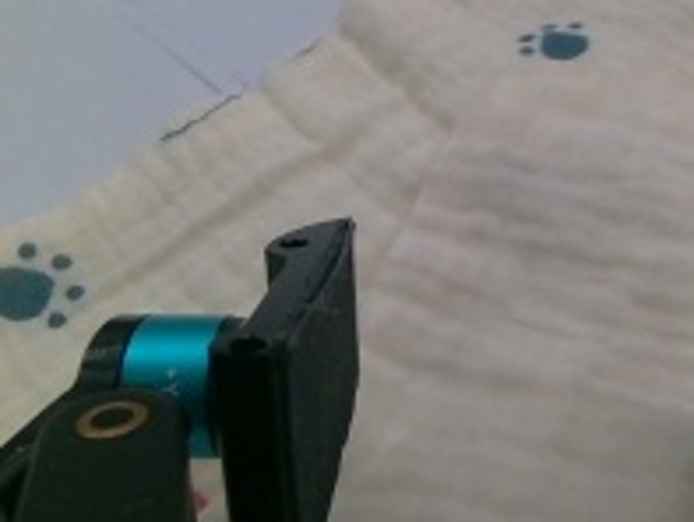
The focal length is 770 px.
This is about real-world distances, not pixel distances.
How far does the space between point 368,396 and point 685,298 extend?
60 mm

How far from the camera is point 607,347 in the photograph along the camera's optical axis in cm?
13.1

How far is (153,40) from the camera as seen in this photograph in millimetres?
182

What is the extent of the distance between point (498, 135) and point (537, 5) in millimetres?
42

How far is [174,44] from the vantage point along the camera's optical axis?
18.1 cm

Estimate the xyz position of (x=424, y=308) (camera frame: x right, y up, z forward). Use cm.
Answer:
(1.4, -0.9, 13.9)

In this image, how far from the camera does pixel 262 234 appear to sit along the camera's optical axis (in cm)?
15.1

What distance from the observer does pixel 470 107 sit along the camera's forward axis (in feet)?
0.532

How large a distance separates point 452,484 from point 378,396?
1.9cm

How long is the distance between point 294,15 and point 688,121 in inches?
3.68

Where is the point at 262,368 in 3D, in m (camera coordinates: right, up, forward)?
(-0.007, -0.010, 0.070)

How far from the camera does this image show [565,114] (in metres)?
0.158

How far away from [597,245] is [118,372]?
0.311 feet

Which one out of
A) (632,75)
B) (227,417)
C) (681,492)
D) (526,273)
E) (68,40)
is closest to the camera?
(227,417)

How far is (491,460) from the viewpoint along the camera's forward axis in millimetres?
123

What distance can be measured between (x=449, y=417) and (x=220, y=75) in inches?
3.67

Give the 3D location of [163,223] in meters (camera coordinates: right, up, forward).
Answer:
(-0.035, 0.007, 0.155)

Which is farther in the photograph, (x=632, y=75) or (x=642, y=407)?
(x=632, y=75)

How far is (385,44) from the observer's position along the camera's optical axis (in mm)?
175

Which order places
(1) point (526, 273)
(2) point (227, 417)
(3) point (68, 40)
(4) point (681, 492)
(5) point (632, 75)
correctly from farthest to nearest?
1. (3) point (68, 40)
2. (5) point (632, 75)
3. (1) point (526, 273)
4. (4) point (681, 492)
5. (2) point (227, 417)

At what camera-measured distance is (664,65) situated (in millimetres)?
163

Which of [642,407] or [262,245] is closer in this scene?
[642,407]

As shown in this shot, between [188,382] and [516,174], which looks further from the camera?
[516,174]
